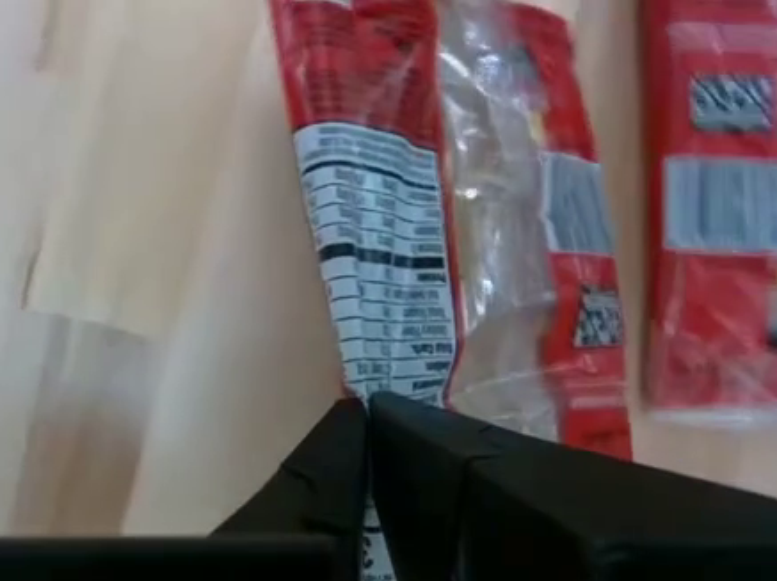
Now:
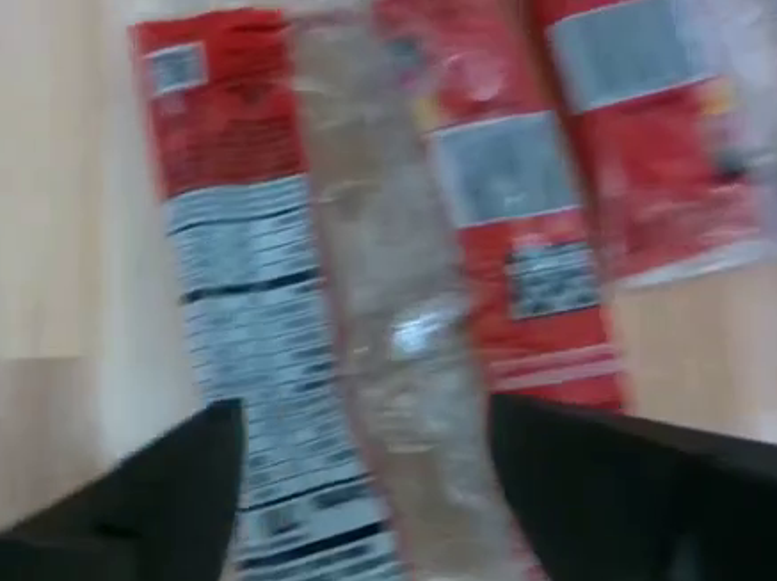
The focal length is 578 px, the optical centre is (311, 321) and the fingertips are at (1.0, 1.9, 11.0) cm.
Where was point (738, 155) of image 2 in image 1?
out of view
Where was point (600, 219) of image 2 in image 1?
[651, 350]
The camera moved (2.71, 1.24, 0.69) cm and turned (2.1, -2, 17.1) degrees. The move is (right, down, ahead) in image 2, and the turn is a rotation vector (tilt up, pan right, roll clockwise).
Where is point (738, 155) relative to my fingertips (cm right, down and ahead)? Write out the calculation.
Same point in image 1: out of view, so can't triangulate
Estimated depth ≈ 17.1 cm
Right of the camera ≈ 12.8 cm
Down from the camera ≈ -5.0 cm
From the fingertips = (right, down, depth) - fingertips = (12.8, -5.0, 17.1) - (1.0, 1.9, 11.0) = (11.8, -6.9, 6.1) cm
Between the fingers? no
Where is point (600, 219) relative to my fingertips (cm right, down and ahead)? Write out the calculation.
Same point in image 1: (651, 350)
Lens distortion: small
Corrected for the turn = (651, 350) rotated by (-2.1, 2, -17.1) degrees = (675, 265)
Shift in x = 675 - 600 = 75 px
Pixels from centre = 675 - 311 = 364 px
Depth = (focal length × move right - pixels from centre × move ahead) / shift = (578 × 2.71 - 364 × 0.69) / 75 = (1566.38 - 251.16) / 75 = 1315.22 / 75 = 17.5 cm
Right of the camera = (x - centre x) × depth / focal length = (600 - 311) × 17.5 / 578 = 8.8 cm
Down from the camera = (y - centre y) × depth / focal length = (219 - 321) × 17.5 / 578 = -3.1 cm
From the fingertips = (right, down, depth) - fingertips = (8.8, -3.1, 17.5) - (1.0, 1.9, 11.0) = (7.8, -5.0, 6.5) cm
Between the fingers? no
